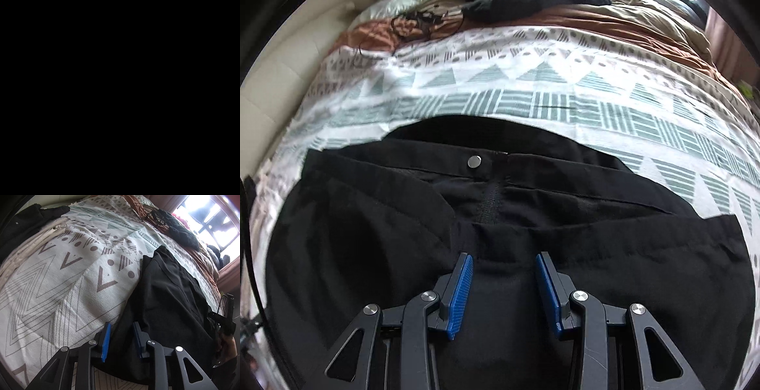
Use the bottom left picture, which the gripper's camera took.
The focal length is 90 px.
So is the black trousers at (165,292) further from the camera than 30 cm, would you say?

no

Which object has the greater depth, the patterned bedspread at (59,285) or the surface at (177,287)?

Depth comparison of the patterned bedspread at (59,285) and the surface at (177,287): the farther is the surface at (177,287).

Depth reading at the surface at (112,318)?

The surface at (112,318) is at a depth of 12.3 cm.

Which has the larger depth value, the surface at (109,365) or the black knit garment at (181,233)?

When the surface at (109,365) and the black knit garment at (181,233) are compared by camera distance, the farther is the black knit garment at (181,233).

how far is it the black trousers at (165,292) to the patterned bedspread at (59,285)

The 3D distance between the black trousers at (165,292) and the patterned bedspread at (59,285) comes to 17.4 cm.

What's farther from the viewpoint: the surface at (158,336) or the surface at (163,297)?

In terms of distance to the camera, between the surface at (158,336) and the surface at (163,297) the larger belongs to the surface at (163,297).

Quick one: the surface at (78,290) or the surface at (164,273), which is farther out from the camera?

Comparing the surface at (78,290) and the surface at (164,273), the more distant object is the surface at (164,273).

